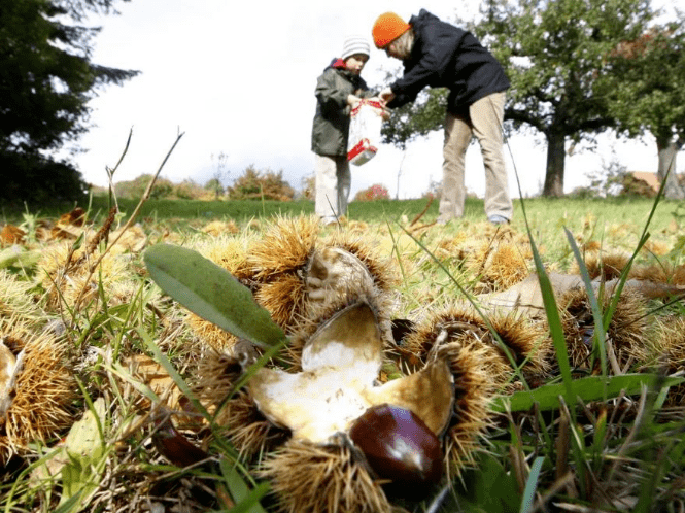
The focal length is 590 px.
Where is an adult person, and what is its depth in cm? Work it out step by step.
Pixel: (466, 102)
Edges: (416, 15), (505, 221)
Size in pixels = sqrt((505 - 416)^2 + (221 - 15)^2) = 224 px
Physical size ≈ 149.4 cm
Depth = focal length * physical size / size in pixels = 590 * 149.4 / 224 = 393.5 cm
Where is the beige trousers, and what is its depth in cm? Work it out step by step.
Pixel: (489, 151)
Edges: (460, 216), (483, 97)
Size in pixels = sqrt((483 - 460)^2 + (216 - 97)^2) = 121 px
Physical size ≈ 80.8 cm
Depth = focal length * physical size / size in pixels = 590 * 80.8 / 121 = 394.0 cm
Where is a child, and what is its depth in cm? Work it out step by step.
Pixel: (336, 127)
Edges: (323, 221), (348, 38)
Size in pixels = sqrt((348 - 323)^2 + (221 - 38)^2) = 185 px
Physical size ≈ 141.4 cm
Depth = focal length * physical size / size in pixels = 590 * 141.4 / 185 = 451.0 cm
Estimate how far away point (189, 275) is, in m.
0.847
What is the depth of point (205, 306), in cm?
84.4
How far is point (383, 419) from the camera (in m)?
0.752
